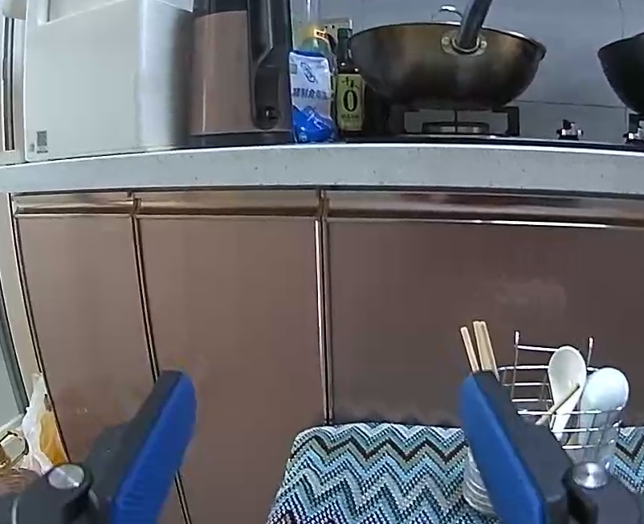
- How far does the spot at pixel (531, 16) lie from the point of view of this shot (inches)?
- about 36.3 in
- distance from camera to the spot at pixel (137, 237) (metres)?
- about 0.635 m
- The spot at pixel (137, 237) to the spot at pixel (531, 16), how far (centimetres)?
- about 92.0 cm
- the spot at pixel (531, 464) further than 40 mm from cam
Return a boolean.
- true
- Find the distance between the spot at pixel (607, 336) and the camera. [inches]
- about 19.9 in
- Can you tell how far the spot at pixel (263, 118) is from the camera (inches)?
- about 23.8 in
